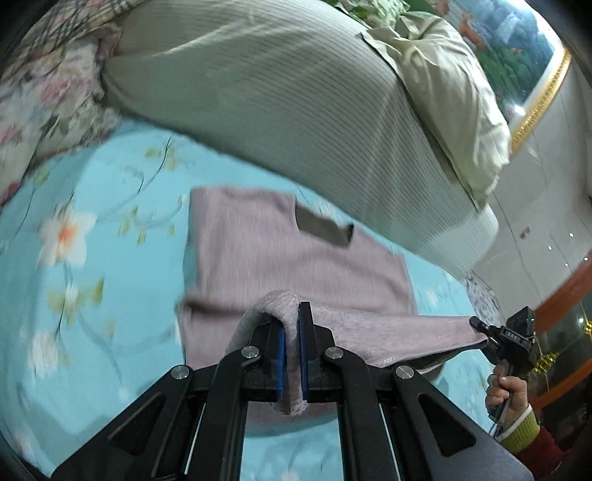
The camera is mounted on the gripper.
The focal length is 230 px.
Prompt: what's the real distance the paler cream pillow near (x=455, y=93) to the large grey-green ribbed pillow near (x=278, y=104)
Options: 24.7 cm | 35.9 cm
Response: 35.9 cm

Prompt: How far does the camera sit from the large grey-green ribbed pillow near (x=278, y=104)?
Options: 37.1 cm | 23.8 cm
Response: 37.1 cm

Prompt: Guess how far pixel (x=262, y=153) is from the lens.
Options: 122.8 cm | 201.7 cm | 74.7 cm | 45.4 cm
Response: 45.4 cm

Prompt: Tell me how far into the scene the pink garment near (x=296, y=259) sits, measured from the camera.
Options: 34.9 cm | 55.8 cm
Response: 34.9 cm

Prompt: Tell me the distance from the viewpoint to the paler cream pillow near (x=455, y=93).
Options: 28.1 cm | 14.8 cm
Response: 28.1 cm

